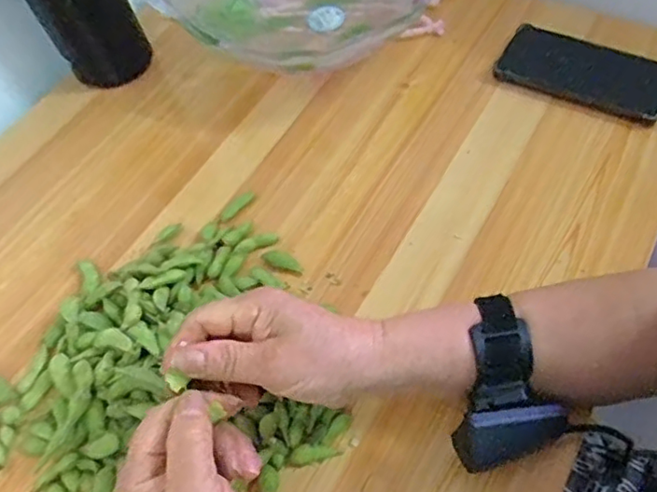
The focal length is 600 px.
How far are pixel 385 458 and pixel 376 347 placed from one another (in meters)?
0.10

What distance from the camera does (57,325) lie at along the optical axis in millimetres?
489

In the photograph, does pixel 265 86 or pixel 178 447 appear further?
pixel 265 86

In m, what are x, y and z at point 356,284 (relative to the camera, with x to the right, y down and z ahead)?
(0.024, 0.031, 0.477)

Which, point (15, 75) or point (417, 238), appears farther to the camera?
point (15, 75)

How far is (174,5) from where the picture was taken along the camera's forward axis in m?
0.62

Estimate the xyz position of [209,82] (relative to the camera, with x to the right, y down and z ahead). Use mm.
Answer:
(-117, -167, 652)

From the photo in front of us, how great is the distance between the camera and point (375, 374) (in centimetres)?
33.8

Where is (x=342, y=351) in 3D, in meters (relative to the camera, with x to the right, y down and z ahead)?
(0.009, 0.060, 0.336)

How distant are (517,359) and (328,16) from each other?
1.506 feet

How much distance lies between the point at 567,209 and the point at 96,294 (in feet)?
1.26

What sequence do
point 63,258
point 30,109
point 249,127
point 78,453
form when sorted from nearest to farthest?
point 78,453, point 63,258, point 249,127, point 30,109

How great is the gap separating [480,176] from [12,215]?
0.41m

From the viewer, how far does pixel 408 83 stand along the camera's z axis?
0.60 meters

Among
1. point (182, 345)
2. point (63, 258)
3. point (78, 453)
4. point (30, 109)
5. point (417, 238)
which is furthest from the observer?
point (30, 109)

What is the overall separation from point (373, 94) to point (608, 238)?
27.1cm

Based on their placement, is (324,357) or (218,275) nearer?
(324,357)

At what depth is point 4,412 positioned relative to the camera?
0.46 m

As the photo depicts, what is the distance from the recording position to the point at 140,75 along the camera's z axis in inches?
26.46

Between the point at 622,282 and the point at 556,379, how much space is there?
7.6 centimetres

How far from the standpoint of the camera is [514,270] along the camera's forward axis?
0.47 m

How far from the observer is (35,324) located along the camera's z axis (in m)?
0.52

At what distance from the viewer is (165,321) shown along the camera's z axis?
18.02 inches
